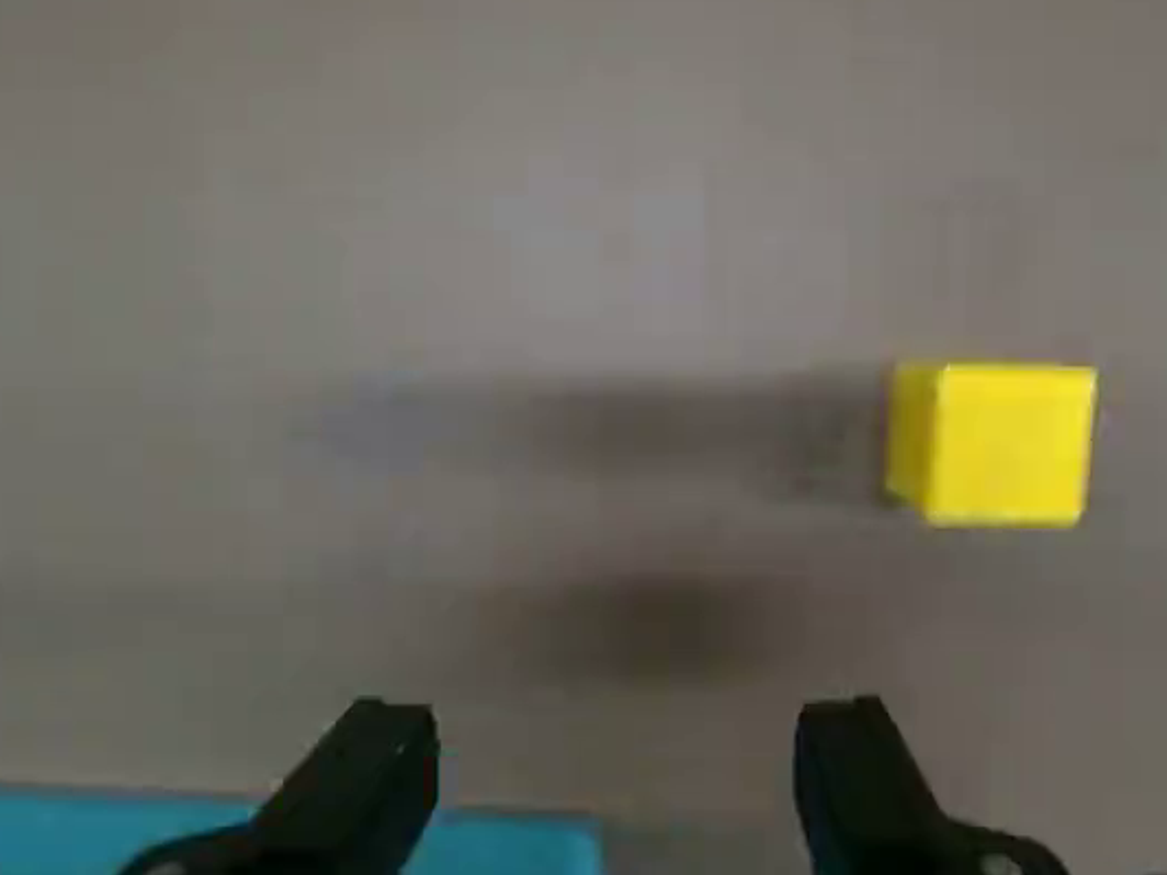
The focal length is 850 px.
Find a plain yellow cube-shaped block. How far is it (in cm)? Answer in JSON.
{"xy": [988, 439], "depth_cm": 26.5}
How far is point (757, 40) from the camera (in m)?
0.29
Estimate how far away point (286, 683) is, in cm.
31.5
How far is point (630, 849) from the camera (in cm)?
33.0
